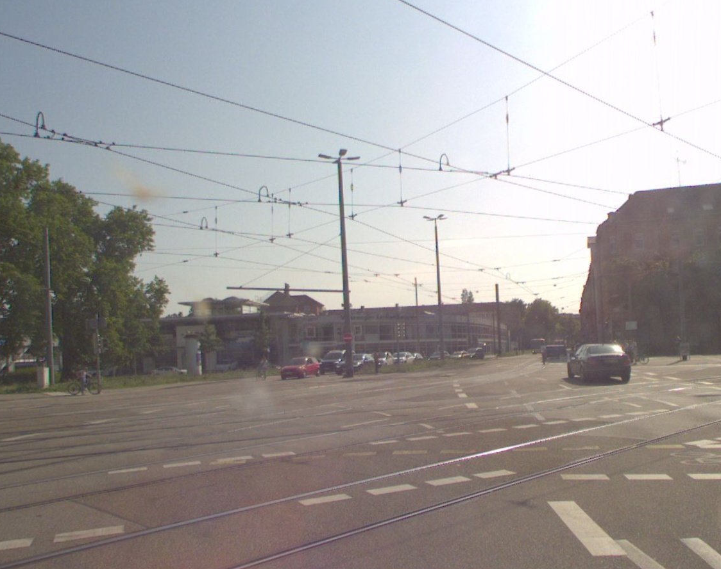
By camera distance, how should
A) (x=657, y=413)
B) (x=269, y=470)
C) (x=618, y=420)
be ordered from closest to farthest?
(x=269, y=470) < (x=618, y=420) < (x=657, y=413)

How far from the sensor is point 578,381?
23.2 metres

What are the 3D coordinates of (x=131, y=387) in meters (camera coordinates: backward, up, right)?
(-42.08, -6.88, -14.85)

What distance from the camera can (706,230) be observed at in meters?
68.5

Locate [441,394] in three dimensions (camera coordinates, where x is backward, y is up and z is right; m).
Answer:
(-20.39, -3.66, 2.77)

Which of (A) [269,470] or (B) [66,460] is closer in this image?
(A) [269,470]

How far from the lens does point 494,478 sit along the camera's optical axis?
6641 millimetres

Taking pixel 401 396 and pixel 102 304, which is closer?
pixel 401 396

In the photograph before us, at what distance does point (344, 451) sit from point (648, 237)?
231 ft

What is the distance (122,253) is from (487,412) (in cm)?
5469

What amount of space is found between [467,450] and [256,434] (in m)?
4.88

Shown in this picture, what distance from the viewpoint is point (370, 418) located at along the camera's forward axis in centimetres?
1394

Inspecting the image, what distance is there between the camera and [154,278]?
65752 mm

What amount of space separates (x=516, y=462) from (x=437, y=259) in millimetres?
53262

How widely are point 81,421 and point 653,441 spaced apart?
14.8 metres

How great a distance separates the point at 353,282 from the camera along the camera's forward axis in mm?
39150

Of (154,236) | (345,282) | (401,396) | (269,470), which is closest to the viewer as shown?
(269,470)

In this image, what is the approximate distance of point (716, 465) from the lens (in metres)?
6.74

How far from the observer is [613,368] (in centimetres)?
2135

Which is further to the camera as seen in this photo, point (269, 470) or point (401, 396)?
point (401, 396)

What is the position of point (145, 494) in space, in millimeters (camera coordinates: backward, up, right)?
(-6982, -2321, -2362)

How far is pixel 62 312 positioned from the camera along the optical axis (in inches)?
2185

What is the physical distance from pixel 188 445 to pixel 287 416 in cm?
473
